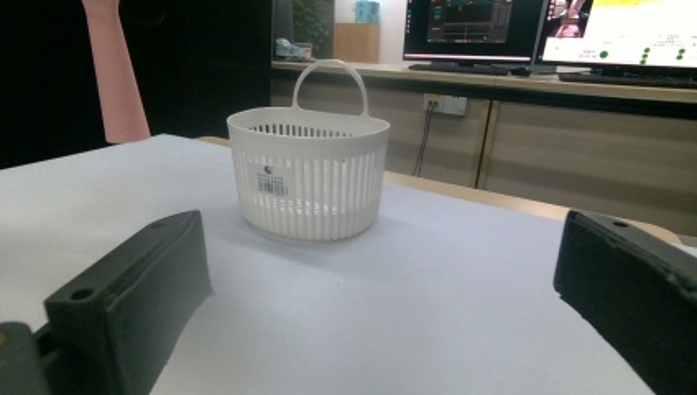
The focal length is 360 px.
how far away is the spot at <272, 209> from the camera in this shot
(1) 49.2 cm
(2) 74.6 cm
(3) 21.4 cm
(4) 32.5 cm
(4) 32.5 cm
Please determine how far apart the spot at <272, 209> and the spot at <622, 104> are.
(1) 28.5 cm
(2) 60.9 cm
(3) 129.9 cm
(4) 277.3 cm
(3) 129.9 cm
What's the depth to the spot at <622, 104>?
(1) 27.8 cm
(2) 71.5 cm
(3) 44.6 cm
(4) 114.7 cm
(4) 114.7 cm
